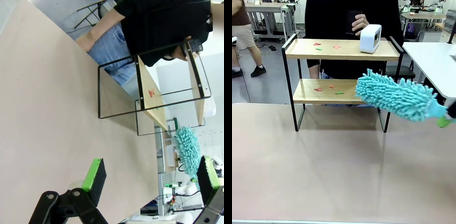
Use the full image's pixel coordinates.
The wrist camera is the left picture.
Please tell me the depth of the spot at [4, 183] as seen from the camera. Use centimeters.
Answer:
23.5
Say the depth of the spot at [70, 157]. Use centimeters.
Answer:
40.7
How far would I have to move to get from the spot at [55, 106] to the spot at [70, 157] in a straight line, in centimeters?
Answer:
13.3
So how far away from us is the spot at [85, 167] in this picture, in centimeters?
Answer:
45.0
Say which is nearer to the lens: the spot at [207, 149] or the spot at [171, 73].
Answer:
spot at [171, 73]
For this image, is the spot at [146, 179] less than 49 centimeters away from the camera? (Y/N)
Answer:
N
Depth reading at the spot at [55, 106], in centimeters?
Answer:
39.3
